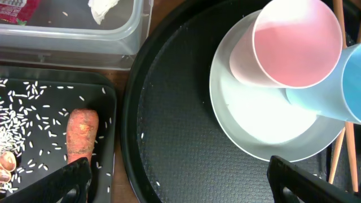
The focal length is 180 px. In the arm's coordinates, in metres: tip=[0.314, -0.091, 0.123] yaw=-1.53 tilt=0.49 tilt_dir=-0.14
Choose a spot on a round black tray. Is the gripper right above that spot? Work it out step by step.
Round black tray: pixel (170, 113)
Going straight down, the gripper lands at: (169, 131)
Gap right in the image: about 0.000 m
Gap up in the image: about 0.022 m
Image right, in the arm's axes = (cos(yaw), sin(yaw)) = (cos(-1.53), sin(-1.53)) = (0.041, -0.999)
Image up, in the arm's axes = (-sin(yaw), cos(yaw)) = (0.999, 0.041)
Move = gap right * image right + gap up * image up = 0.000 * (0.041, -0.999) + 0.022 * (0.999, 0.041) = (0.022, 0.001) m
New position = tip + move = (0.314, -0.091) + (0.022, 0.001) = (0.336, -0.090) m
Distance to move = sqrt(0.022^2 + 0.001^2) = 0.022 m
Lined up (within 0.02 m)? 0.022 >= 0.02, so no
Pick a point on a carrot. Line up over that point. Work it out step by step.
Carrot: pixel (82, 135)
Going straight down, the gripper lands at: (169, 131)
Gap right in the image: about -0.093 m
Gap up in the image: about 0.000 m
Image right, in the arm's axes = (cos(yaw), sin(yaw)) = (cos(-1.53), sin(-1.53)) = (0.041, -0.999)
Image up, in the arm's axes = (-sin(yaw), cos(yaw)) = (0.999, 0.041)
Move = gap right * image right + gap up * image up = -0.093 * (0.041, -0.999) + 0.000 * (0.999, 0.041) = (-0.004, 0.093) m
New position = tip + move = (0.314, -0.091) + (-0.004, 0.093) = (0.310, 0.002) m
Distance to move = sqrt((-0.004)^2 + 0.093^2) = 0.093 m
Lined up to begin with (within 0.02 m)? 0.093 >= 0.02, so no
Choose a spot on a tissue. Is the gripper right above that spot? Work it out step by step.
Tissue: pixel (104, 8)
Going straight down, the gripper lands at: (169, 131)
Gap right in the image: about -0.076 m
Gap up in the image: about 0.140 m
Image right, in the arm's axes = (cos(yaw), sin(yaw)) = (cos(-1.53), sin(-1.53)) = (0.041, -0.999)
Image up, in the arm's axes = (-sin(yaw), cos(yaw)) = (0.999, 0.041)
Move = gap right * image right + gap up * image up = -0.076 * (0.041, -0.999) + 0.140 * (0.999, 0.041) = (0.137, 0.082) m
New position = tip + move = (0.314, -0.091) + (0.137, 0.082) = (0.451, -0.009) m
Distance to move = sqrt(0.137^2 + 0.082^2) = 0.160 m
Lined up (within 0.02 m)? 0.160 >= 0.02, so no
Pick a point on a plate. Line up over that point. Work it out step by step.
Plate: pixel (265, 129)
Going straight down, the gripper lands at: (169, 131)
Gap right in the image: about 0.124 m
Gap up in the image: about 0.002 m
Image right, in the arm's axes = (cos(yaw), sin(yaw)) = (cos(-1.53), sin(-1.53)) = (0.041, -0.999)
Image up, in the arm's axes = (-sin(yaw), cos(yaw)) = (0.999, 0.041)
Move = gap right * image right + gap up * image up = 0.124 * (0.041, -0.999) + 0.002 * (0.999, 0.041) = (0.007, -0.124) m
New position = tip + move = (0.314, -0.091) + (0.007, -0.124) = (0.321, -0.215) m
Distance to move = sqrt(0.007^2 + (-0.124)^2) = 0.124 m
Lined up to begin with (within 0.02 m)? 0.124 >= 0.02, so no
